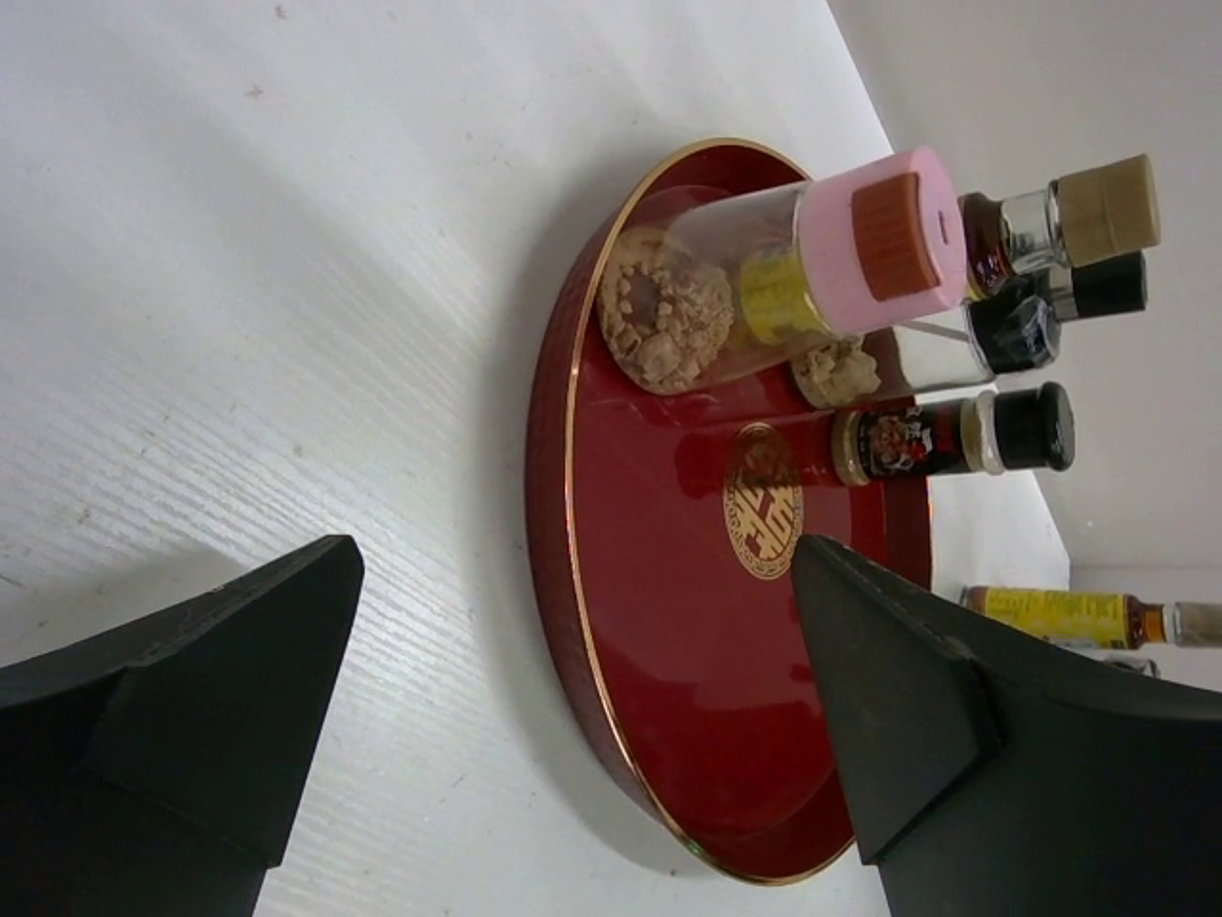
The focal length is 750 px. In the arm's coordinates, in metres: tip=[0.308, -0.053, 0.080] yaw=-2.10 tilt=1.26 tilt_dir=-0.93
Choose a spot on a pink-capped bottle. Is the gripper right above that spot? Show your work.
Pink-capped bottle: pixel (718, 291)
Spot straight below the gripper: (383, 565)
Offset right in the picture ≈ 0.080 m
Offset up in the picture ≈ 0.086 m
Picture right, in the arm's axes = (cos(yaw), sin(yaw)) = (cos(-2.10), sin(-2.10)) = (-0.505, -0.863)
Picture up, in the arm's axes = (-sin(yaw), cos(yaw)) = (0.863, -0.505)
Move = offset right · picture right + offset up · picture up = 0.080 · (-0.505, -0.863) + 0.086 · (0.863, -0.505) = (0.034, -0.112) m
Goal = tip + move = (0.308, -0.053) + (0.034, -0.112) = (0.342, -0.165) m
Distance to move = √(0.034² + (-0.112)²) = 0.117 m
Lined up (within 0.02 m)? 0.117 ≥ 0.02, so no
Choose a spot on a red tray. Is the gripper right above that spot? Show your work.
Red tray: pixel (659, 558)
Spot straight below the gripper: (383, 565)
Offset right in the picture ≈ 0.113 m
Offset up in the picture ≈ 0.007 m
Picture right, in the arm's axes = (cos(yaw), sin(yaw)) = (cos(-2.10), sin(-2.10)) = (-0.505, -0.863)
Picture up, in the arm's axes = (-sin(yaw), cos(yaw)) = (0.863, -0.505)
Move = offset right · picture right + offset up · picture up = 0.113 · (-0.505, -0.863) + 0.007 · (0.863, -0.505) = (-0.051, -0.101) m
Goal = tip + move = (0.308, -0.053) + (-0.051, -0.101) = (0.257, -0.154) m
Distance to move = √((-0.051)² + (-0.101)²) = 0.113 m
Lined up (within 0.02 m)? 0.113 ≥ 0.02, so no
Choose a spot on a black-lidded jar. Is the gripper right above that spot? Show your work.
Black-lidded jar: pixel (1012, 430)
Spot straight below the gripper: (383, 565)
Offset right in the picture ≈ 0.255 m
Offset up in the picture ≈ 0.066 m
Picture right, in the arm's axes = (cos(yaw), sin(yaw)) = (cos(-2.10), sin(-2.10)) = (-0.505, -0.863)
Picture up, in the arm's axes = (-sin(yaw), cos(yaw)) = (0.863, -0.505)
Move = offset right · picture right + offset up · picture up = 0.255 · (-0.505, -0.863) + 0.066 · (0.863, -0.505) = (-0.072, -0.253) m
Goal = tip + move = (0.308, -0.053) + (-0.072, -0.253) = (0.236, -0.306) m
Distance to move = √((-0.072)² + (-0.253)²) = 0.263 m
Lined up (within 0.02 m)? 0.263 ≥ 0.02, so no
